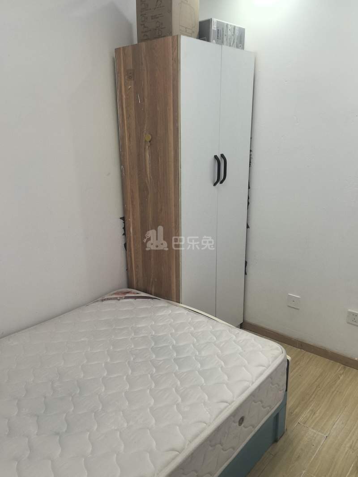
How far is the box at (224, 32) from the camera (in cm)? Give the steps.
Edge pixels: (198, 27), (244, 38)
Real size ≈ 27.7 cm
Size in pixels = √((244 − 198)² + (38 − 27)²) = 47 px
Focal length ≈ 370 px
Distance from the camera = focal length × real size / size in pixels = 370 × 27.7 / 47 = 218.1 cm
